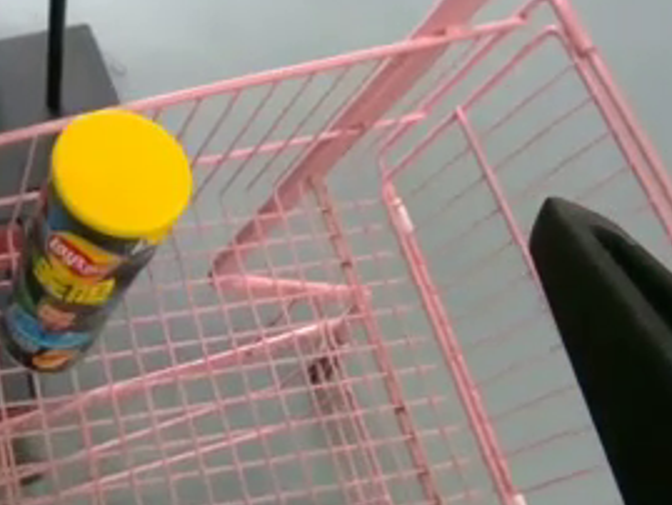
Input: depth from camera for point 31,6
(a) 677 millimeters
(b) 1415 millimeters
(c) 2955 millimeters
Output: b
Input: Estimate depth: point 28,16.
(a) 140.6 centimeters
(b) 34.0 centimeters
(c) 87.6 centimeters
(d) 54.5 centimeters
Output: a
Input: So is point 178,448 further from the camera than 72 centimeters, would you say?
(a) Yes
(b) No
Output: a
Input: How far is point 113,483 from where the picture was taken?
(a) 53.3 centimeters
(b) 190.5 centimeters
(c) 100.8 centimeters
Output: c
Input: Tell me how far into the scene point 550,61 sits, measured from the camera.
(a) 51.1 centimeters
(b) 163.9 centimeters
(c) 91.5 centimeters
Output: b
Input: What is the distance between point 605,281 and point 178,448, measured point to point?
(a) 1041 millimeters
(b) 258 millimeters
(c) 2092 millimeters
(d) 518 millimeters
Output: a
